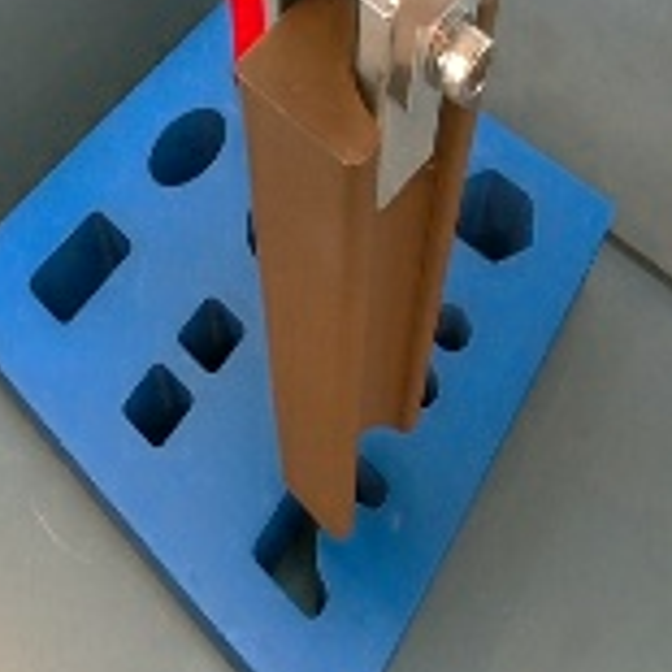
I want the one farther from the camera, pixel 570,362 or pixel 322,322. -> pixel 570,362
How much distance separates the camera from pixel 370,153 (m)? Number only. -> 0.119
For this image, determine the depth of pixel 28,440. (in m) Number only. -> 0.330
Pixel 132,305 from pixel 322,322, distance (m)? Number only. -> 0.171
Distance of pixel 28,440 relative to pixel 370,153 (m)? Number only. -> 0.270
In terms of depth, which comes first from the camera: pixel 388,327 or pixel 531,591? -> pixel 388,327
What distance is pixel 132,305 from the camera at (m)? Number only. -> 0.302
